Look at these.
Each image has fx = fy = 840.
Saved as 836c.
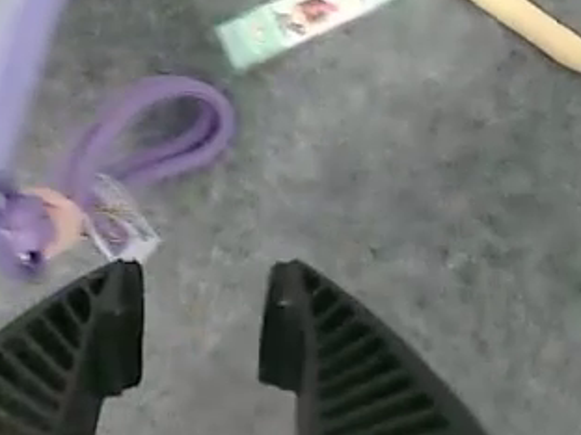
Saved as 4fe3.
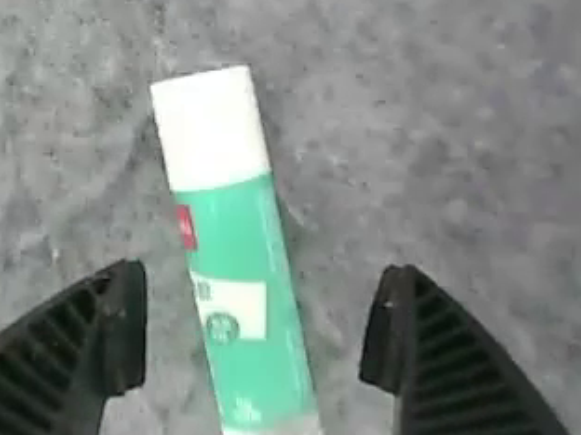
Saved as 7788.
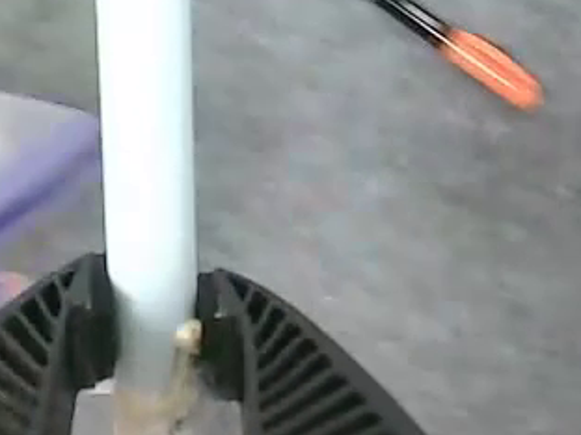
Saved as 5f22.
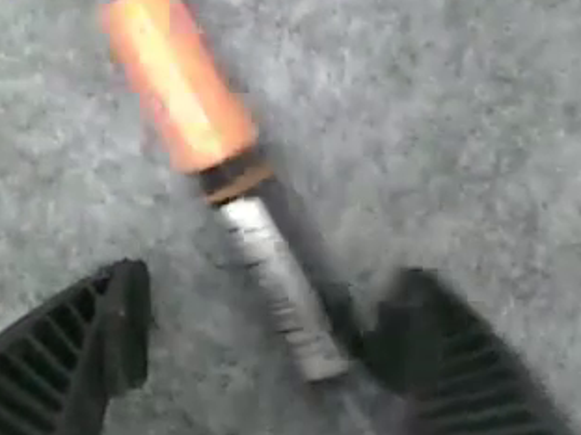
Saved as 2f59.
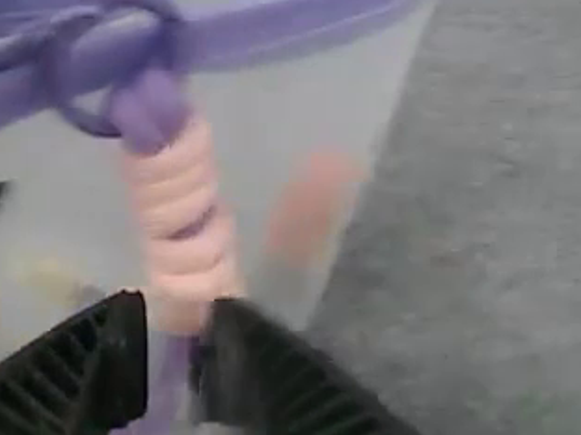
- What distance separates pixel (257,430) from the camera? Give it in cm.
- Approximately 10cm.
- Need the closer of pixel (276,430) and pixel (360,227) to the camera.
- Pixel (276,430) is the nearer one.
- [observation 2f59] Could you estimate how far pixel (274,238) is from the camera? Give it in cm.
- Estimated at 34cm.
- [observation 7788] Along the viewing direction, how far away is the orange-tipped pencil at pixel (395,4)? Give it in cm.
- Looks like 36cm.
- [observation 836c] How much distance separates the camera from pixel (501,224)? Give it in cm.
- Depth: 29cm.
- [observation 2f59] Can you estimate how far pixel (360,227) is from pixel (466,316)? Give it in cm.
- Just about 5cm.
